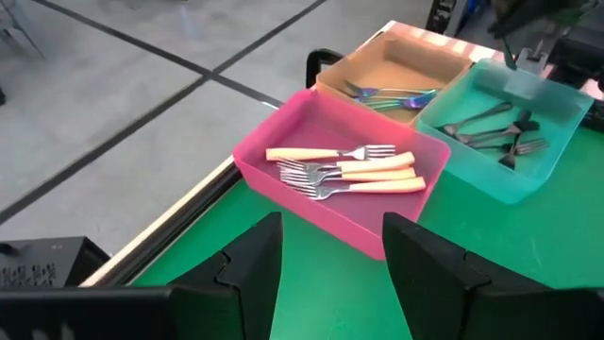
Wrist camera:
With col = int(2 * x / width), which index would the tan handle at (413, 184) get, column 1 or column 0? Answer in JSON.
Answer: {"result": "column 1"}
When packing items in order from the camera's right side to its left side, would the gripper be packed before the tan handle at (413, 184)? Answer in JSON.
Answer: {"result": "no"}
